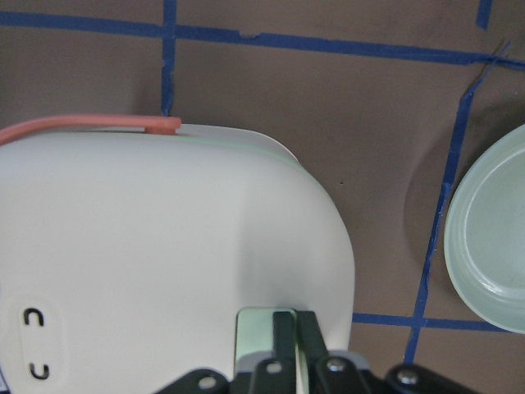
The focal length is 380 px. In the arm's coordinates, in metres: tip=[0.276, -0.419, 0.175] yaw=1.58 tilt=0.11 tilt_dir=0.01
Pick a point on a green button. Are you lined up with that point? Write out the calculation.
Green button: pixel (255, 332)
Where the gripper would land: (278, 222)
Offset right in the picture ≈ -0.016 m
Offset up in the picture ≈ 0.004 m
Picture right, in the arm's axes = (cos(yaw), sin(yaw)) = (cos(1.58), sin(1.58)) = (-0.009, 1.000)
Picture up, in the arm's axes = (-sin(yaw), cos(yaw)) = (-1.000, -0.009)
Move = offset right · picture right + offset up · picture up = -0.016 · (-0.009, 1.000) + 0.004 · (-1.000, -0.009) = (-0.004, -0.016) m
New position = tip + move = (0.276, -0.419) + (-0.004, -0.016) = (0.272, -0.435) m
Length of the move = √((-0.004)² + (-0.016)²) = 0.016 m
Lined up (within 0.02 m)? 0.016 < 0.02, so yes
